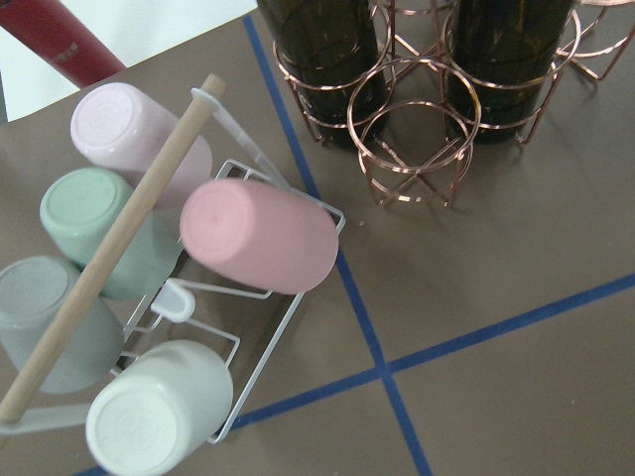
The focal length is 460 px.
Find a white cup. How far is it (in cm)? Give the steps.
Pixel: (160, 411)
Opposite edges: (125, 370), (193, 450)
Span in the image = √((193 - 125)² + (450 - 370)²) = 105 px
Actual span ≈ 6.2 cm
Distance from the camera = focal length × actual span / span in the image = 460 × 6.2 / 105 = 27.2 cm
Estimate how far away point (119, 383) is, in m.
0.27
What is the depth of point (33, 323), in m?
0.27
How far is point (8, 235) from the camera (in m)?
0.46
